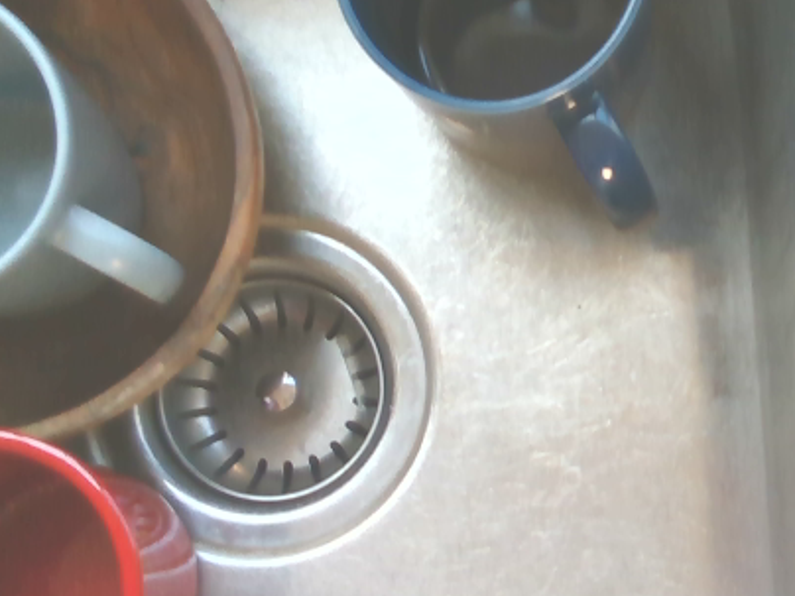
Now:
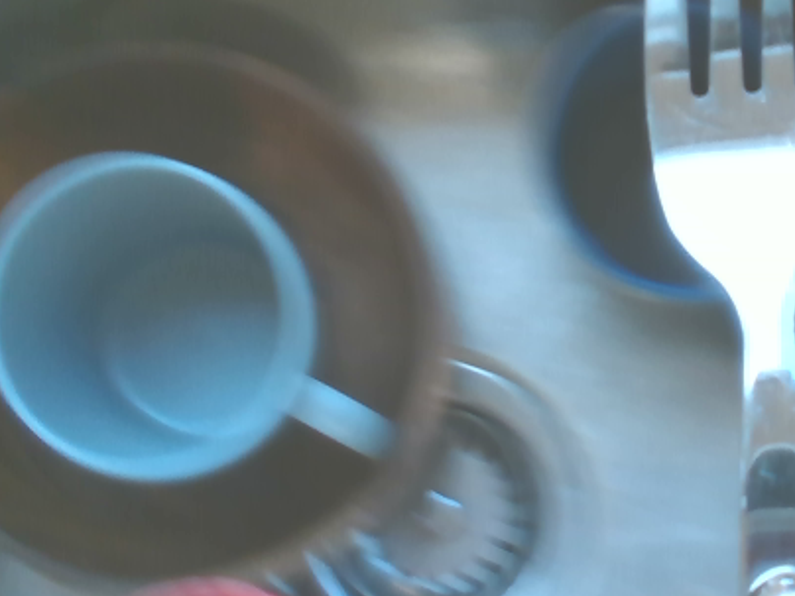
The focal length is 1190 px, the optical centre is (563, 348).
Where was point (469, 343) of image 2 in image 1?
[313, 207]
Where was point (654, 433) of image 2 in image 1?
[505, 301]
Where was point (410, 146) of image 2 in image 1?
out of view
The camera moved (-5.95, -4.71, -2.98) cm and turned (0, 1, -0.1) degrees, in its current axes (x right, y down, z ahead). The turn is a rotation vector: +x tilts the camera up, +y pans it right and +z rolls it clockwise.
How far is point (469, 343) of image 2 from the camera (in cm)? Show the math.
Match in image 1: (313, 207)
Lens distortion: small
Corrected for the turn = (313, 207) rotated by (0, -1, 0.1) degrees = (291, 206)
Shift in x = 291 - 469 = -178 px
Pixels from centre = 291 - 563 = -272 px
Depth = (focal length · move right - pixels from centre · move ahead) / shift = (1190 · (-5.95) - (-272) · (-2.98)) / (-178) = (-7080.5 - 810.56) / (-178) = -7891.06 / (-178) = 44.3 cm
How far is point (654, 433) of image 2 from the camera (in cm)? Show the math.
Match in image 1: (505, 301)
Lens distortion: small
Corrected for the turn = (505, 301) rotated by (0, -1, 0.1) degrees = (484, 301)
Shift in x = 484 - 654 = -170 px
Pixels from centre = 484 - 563 = -79 px
Depth = (focal length · move right - pixels from centre · move ahead) / shift = (1190 · (-5.95) - (-79) · (-2.98)) / (-170) = (-7080.5 - 235.42) / (-170) = -7315.92 / (-170) = 43.0 cm
